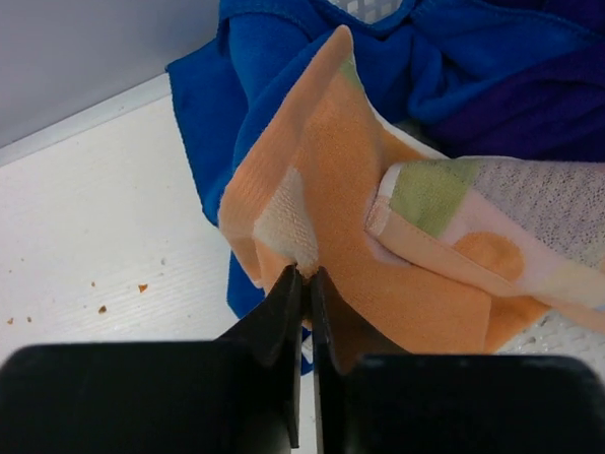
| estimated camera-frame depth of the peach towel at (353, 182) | 6.7 inches |
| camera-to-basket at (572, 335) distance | 10.6 inches |
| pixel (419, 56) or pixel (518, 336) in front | pixel (419, 56) |
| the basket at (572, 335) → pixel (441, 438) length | 11.9 inches |
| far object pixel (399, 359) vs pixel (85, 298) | pixel (85, 298) |
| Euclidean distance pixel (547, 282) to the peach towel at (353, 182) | 4.4 inches |
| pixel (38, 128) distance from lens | 11.9 inches |
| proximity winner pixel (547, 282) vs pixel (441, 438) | pixel (441, 438) |
